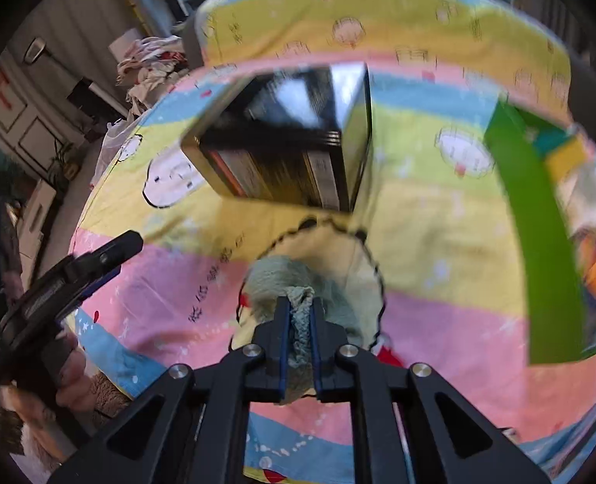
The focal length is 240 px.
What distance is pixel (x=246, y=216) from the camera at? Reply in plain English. Maybe 23.0 centimeters.
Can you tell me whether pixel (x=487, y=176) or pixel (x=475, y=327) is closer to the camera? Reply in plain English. It looks like pixel (x=475, y=327) is nearer.
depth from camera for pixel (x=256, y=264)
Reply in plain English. I'd estimate 14.2 centimeters.
